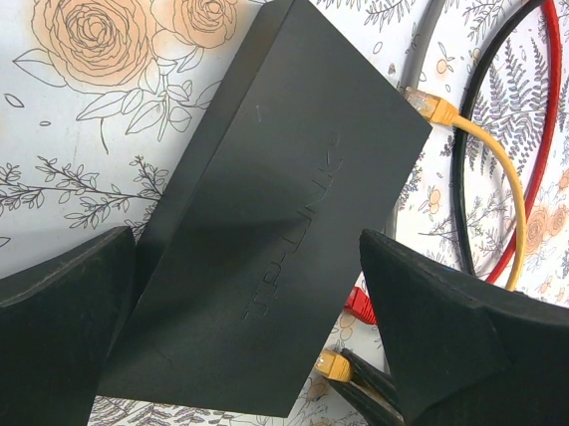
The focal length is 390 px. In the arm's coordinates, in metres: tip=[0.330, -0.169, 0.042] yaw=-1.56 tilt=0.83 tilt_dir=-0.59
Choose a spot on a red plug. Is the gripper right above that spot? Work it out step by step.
Red plug: at (359, 307)
Spot straight below the gripper: (244, 237)
Offset right in the picture ≈ 0.079 m
Offset up in the picture ≈ -0.058 m
Picture right, in the arm's axes = (cos(yaw), sin(yaw)) = (cos(-1.56), sin(-1.56)) = (0.011, -1.000)
Picture up, in the arm's axes = (-sin(yaw), cos(yaw)) = (1.000, 0.011)
Move = offset right × picture right + offset up × picture up = 0.079 × (0.011, -1.000) + (-0.058) × (1.000, 0.011) = (-0.057, -0.080) m
Target = tip + move = (0.330, -0.169) + (-0.057, -0.080) = (0.273, -0.249) m
Length of the move = √((-0.057)² + (-0.080)²) = 0.098 m
Lined up (within 0.02 m)? 0.098 ≥ 0.02, so no
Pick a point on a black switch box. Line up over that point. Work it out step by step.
Black switch box: at (301, 154)
Spot straight below the gripper: (244, 237)
Offset right in the picture ≈ 0.025 m
Offset up in the picture ≈ 0.031 m
Picture right, in the arm's axes = (cos(yaw), sin(yaw)) = (cos(-1.56), sin(-1.56)) = (0.011, -1.000)
Picture up, in the arm's axes = (-sin(yaw), cos(yaw)) = (1.000, 0.011)
Move = offset right × picture right + offset up × picture up = 0.025 × (0.011, -1.000) + 0.031 × (1.000, 0.011) = (0.031, -0.025) m
Target = tip + move = (0.330, -0.169) + (0.031, -0.025) = (0.361, -0.194) m
Length of the move = √(0.031² + (-0.025)²) = 0.040 m
Lined up before moving (within 0.02 m)? 0.040 ≥ 0.02, so no
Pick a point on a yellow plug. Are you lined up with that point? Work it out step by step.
Yellow plug: at (332, 365)
Spot straight below the gripper: (244, 237)
Offset right in the picture ≈ 0.060 m
Offset up in the picture ≈ -0.086 m
Picture right, in the arm's axes = (cos(yaw), sin(yaw)) = (cos(-1.56), sin(-1.56)) = (0.011, -1.000)
Picture up, in the arm's axes = (-sin(yaw), cos(yaw)) = (1.000, 0.011)
Move = offset right × picture right + offset up × picture up = 0.060 × (0.011, -1.000) + (-0.086) × (1.000, 0.011) = (-0.085, -0.061) m
Target = tip + move = (0.330, -0.169) + (-0.085, -0.061) = (0.245, -0.230) m
Length of the move = √((-0.085)² + (-0.061)²) = 0.105 m
Lined up (within 0.02 m)? 0.105 ≥ 0.02, so no
